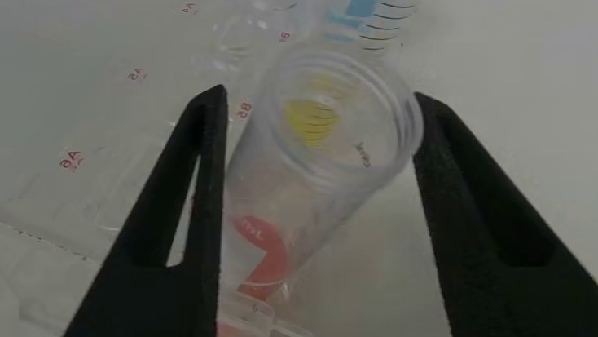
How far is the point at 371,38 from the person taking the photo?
30.0 cm

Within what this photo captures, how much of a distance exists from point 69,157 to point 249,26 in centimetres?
12.4

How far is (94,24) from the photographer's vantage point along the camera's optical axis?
0.277m

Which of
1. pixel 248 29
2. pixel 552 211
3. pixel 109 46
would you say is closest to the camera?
pixel 552 211

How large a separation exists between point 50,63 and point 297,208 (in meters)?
0.196

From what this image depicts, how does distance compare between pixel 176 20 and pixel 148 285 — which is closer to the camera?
pixel 148 285

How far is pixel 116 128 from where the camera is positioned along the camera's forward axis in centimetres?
23.8

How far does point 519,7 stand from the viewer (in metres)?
0.344

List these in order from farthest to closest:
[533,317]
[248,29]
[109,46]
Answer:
[248,29] → [109,46] → [533,317]

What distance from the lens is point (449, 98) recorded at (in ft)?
0.927

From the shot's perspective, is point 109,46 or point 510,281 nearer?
point 510,281

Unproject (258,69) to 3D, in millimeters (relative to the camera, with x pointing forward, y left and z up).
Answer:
(271, 21, 52)

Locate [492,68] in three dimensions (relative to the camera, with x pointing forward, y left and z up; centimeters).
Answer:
(30.3, -11.1, 5.8)

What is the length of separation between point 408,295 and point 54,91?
0.185m

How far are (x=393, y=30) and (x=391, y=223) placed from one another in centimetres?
13.0

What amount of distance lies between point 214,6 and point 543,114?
19.2cm

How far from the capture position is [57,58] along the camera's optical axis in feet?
0.848

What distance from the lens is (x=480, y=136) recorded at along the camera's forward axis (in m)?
0.268

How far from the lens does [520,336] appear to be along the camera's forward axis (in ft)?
0.232

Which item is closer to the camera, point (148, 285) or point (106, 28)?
point (148, 285)

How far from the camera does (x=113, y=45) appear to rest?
27.0 centimetres

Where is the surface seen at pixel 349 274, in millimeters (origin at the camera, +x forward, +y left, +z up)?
(215, -20, -42)

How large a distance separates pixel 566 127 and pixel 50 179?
0.255 m
